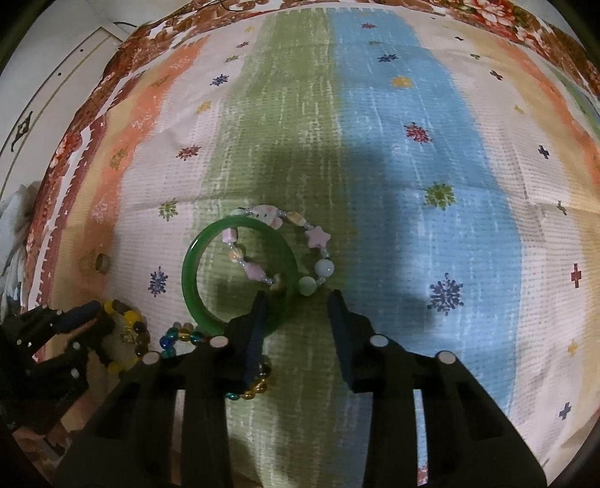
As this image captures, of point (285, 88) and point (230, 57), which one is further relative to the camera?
point (230, 57)

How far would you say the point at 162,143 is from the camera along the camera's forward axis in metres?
0.193

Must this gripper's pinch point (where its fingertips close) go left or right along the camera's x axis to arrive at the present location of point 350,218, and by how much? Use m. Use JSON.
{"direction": "right", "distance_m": 0.028}

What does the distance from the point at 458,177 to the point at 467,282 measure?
2.72 inches

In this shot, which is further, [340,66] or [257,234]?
[340,66]

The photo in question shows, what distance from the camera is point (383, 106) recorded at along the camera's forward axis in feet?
0.500

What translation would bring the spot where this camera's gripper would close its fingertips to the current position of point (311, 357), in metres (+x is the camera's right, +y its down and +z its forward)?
(0.005, 0.025, -0.016)

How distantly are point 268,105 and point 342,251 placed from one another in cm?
14.5

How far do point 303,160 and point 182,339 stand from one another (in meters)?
0.145

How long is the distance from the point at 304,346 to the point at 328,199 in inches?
3.39

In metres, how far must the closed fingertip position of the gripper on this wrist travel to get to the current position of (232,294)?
0.042

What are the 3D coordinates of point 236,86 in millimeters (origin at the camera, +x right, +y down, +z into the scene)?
(-67, -165, 197)

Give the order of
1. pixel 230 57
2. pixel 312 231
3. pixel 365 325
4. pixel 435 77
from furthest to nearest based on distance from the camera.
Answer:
pixel 230 57
pixel 435 77
pixel 312 231
pixel 365 325

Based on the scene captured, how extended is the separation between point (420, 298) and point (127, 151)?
0.328 meters

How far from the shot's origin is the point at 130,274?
15.3 centimetres

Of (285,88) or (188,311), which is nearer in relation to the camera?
(188,311)

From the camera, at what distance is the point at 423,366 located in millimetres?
65

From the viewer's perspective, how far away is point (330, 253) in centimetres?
12.8

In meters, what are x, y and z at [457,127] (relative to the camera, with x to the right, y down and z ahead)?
(0.124, -0.091, 0.134)

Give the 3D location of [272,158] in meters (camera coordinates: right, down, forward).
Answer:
(-0.020, -0.060, 0.156)

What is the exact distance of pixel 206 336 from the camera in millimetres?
124

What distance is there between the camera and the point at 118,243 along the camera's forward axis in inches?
6.59

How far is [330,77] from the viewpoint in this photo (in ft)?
0.573

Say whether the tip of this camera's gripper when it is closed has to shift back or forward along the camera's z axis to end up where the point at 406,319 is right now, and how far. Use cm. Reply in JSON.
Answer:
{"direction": "back", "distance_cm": 2.0}

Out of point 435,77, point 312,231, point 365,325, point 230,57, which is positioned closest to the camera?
point 365,325

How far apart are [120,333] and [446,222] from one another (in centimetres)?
25.3

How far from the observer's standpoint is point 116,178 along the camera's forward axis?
19.8 centimetres
